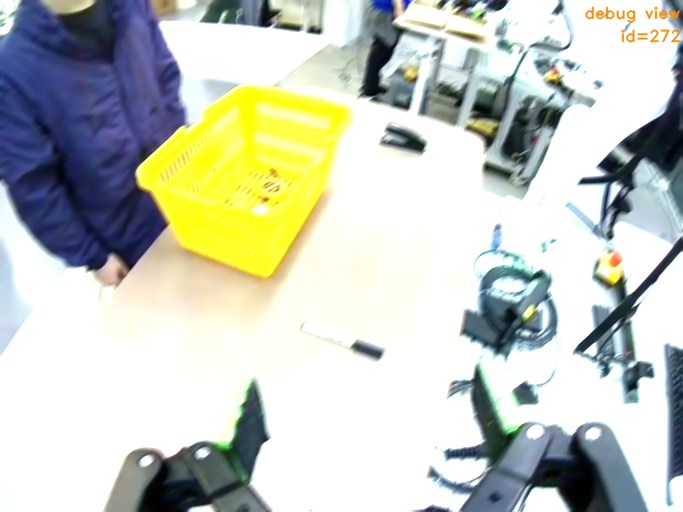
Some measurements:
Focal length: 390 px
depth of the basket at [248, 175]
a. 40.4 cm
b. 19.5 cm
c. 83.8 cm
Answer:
c. 83.8 cm
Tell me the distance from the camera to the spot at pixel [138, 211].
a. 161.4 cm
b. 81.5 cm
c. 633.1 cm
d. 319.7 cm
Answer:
b. 81.5 cm
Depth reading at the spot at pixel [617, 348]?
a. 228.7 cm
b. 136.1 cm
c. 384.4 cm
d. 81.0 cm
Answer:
d. 81.0 cm
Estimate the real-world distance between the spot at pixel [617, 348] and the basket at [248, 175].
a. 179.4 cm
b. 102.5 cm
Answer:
b. 102.5 cm
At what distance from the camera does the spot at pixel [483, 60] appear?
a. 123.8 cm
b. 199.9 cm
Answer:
b. 199.9 cm
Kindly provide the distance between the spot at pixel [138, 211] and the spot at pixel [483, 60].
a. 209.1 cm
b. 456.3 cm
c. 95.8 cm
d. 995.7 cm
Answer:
a. 209.1 cm
